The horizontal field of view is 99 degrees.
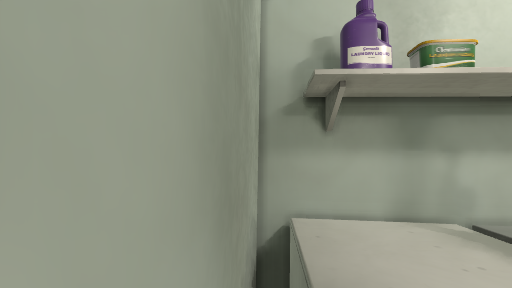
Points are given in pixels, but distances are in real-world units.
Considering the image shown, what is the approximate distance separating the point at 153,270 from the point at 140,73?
3.71 inches

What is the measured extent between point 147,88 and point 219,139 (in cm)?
14.1

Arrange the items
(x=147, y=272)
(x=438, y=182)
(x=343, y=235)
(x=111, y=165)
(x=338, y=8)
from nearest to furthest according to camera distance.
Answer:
(x=111, y=165)
(x=147, y=272)
(x=343, y=235)
(x=438, y=182)
(x=338, y=8)

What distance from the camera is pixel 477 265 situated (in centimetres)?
48.1

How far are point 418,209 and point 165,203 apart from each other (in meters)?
1.008

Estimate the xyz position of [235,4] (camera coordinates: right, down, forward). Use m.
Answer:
(-0.031, -0.209, 0.327)

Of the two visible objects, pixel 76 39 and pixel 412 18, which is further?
pixel 412 18

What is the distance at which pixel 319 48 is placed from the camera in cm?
90.7

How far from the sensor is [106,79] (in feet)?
0.250

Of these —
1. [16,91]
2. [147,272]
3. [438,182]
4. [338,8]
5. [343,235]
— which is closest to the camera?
[16,91]

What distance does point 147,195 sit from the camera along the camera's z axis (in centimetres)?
10.2

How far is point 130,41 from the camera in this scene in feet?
0.291

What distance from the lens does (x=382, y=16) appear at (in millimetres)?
896

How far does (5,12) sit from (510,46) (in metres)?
1.364

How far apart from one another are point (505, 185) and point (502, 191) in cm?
2.5

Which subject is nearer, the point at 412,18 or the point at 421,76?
the point at 421,76

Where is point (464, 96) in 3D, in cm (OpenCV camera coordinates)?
(80.9, -18.4, 84.9)

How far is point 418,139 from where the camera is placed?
0.855 metres

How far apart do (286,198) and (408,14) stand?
89.5 centimetres

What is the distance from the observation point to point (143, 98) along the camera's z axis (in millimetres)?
98

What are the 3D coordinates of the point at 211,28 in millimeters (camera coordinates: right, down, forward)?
(-41, -107, 203)

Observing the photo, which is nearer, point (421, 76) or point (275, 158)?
point (421, 76)

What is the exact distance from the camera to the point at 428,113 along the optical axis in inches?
33.81
